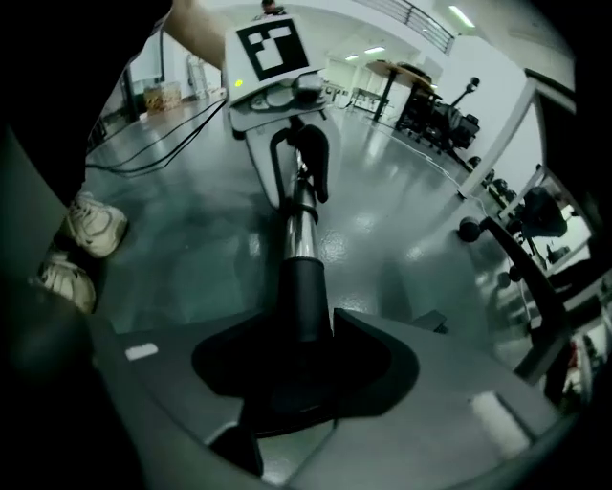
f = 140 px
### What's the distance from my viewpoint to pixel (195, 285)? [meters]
That's 0.151 m.

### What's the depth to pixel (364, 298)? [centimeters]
Around 17.4 cm.

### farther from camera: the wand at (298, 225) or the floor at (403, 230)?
The floor, it's more distant.

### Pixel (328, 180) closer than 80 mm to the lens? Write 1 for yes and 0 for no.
0

